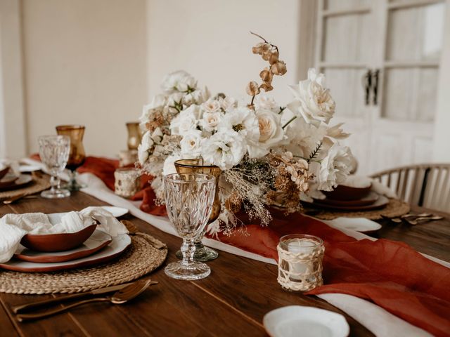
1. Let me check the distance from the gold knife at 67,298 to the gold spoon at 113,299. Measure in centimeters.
approximately 6.8 centimeters
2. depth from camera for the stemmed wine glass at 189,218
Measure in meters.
approximately 1.224 meters
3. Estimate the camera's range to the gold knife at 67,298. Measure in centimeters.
approximately 112.6 centimeters
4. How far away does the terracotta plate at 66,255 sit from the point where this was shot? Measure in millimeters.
approximately 1231 millimeters
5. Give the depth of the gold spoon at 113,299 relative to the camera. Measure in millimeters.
approximately 1128 millimeters
